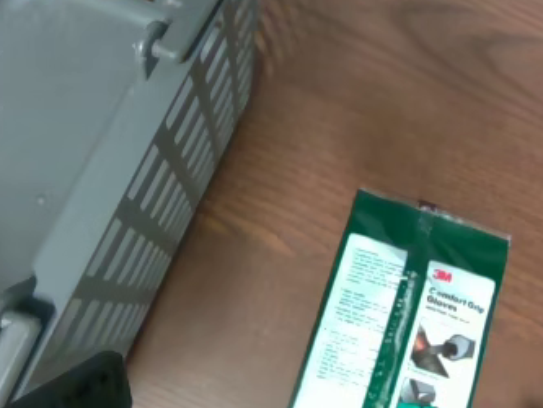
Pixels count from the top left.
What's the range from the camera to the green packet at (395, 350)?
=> about 16.2 in
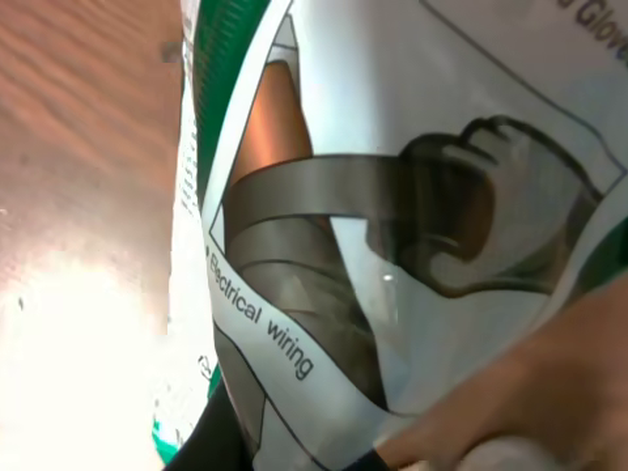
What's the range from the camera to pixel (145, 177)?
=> about 10.1 in
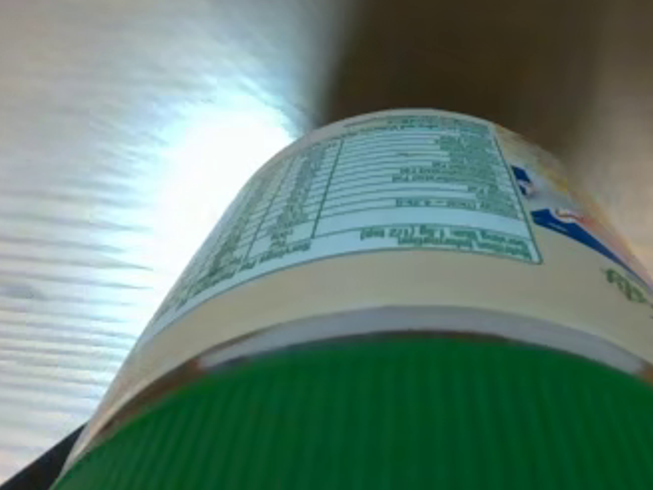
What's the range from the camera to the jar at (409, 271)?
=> about 2.4 in
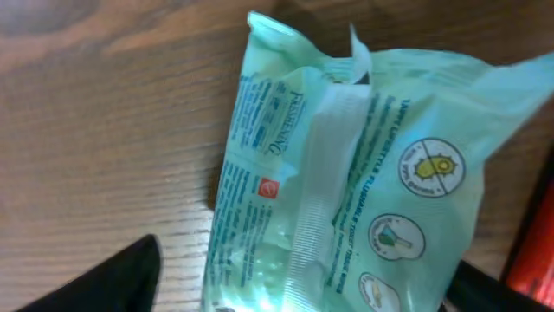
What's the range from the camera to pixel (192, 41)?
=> about 4.3 in
